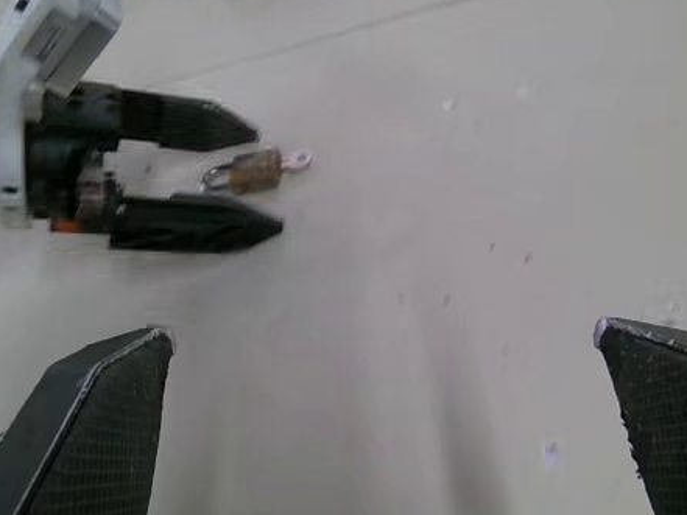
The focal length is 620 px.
[INFO] closer to camera (point (507, 319) vs point (662, 397)): point (662, 397)
[INFO] point (64, 50) observed depth (millimetres): 225
[INFO] Euclidean point (507, 319)–point (662, 397) (millimetres): 128
[INFO] estimated 3D distance, point (64, 50) to point (444, 285) (millimetres): 161
[INFO] which nearer point (131, 414) or point (444, 285): point (131, 414)
[INFO] farther of point (313, 414) and point (105, 122): point (105, 122)
[INFO] point-to-point distance point (313, 414)–point (131, 414) (millimetres): 130
